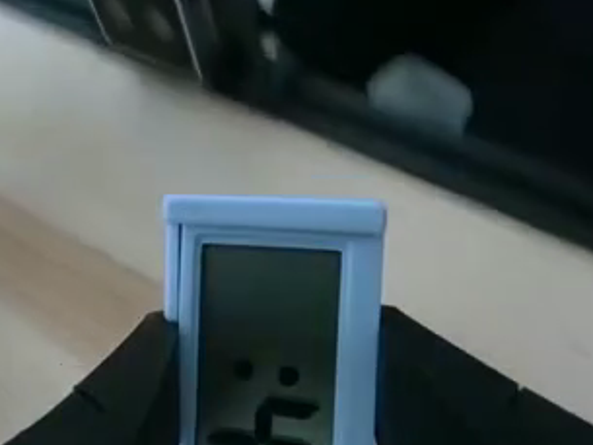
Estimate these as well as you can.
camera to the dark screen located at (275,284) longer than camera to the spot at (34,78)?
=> no
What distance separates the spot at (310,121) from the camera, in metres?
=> 0.203 m
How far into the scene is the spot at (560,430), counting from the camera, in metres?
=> 0.068 m
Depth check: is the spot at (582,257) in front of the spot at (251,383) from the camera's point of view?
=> no
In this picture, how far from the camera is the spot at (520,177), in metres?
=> 0.183 m
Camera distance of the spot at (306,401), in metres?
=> 0.094 m
